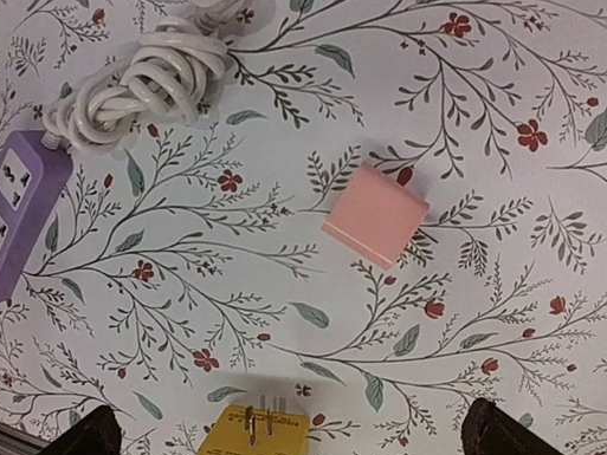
If the picture were mirrored horizontally, on which side of the purple power strip would the pink plug show up, left or right? Answer in JSON.

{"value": "left"}

Which side of the pink plug needs a block so the purple power strip can't slide sideways into it, right or left, from the camera's view? Answer in JSON.

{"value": "left"}

